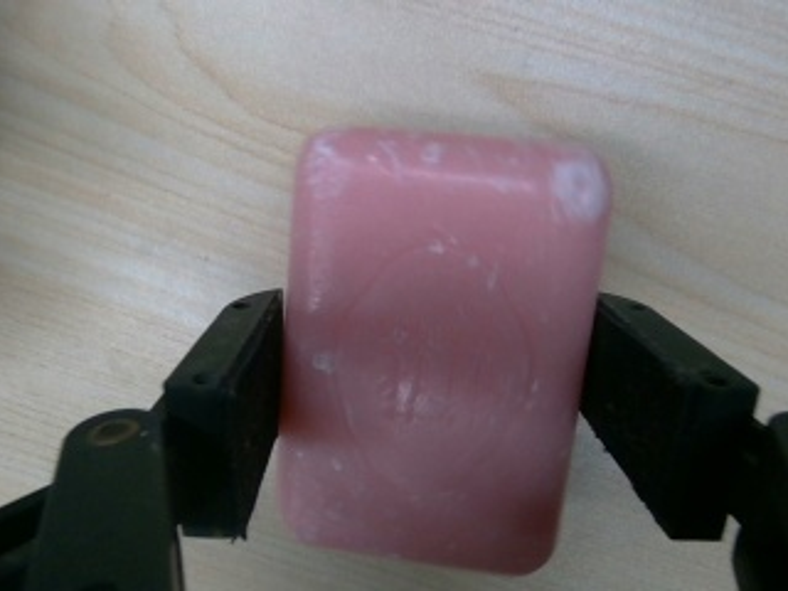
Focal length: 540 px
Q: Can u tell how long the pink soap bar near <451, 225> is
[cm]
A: 6.9 cm
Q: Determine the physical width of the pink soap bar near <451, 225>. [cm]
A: 4.7 cm
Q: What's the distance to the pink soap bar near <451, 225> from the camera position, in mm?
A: 79 mm
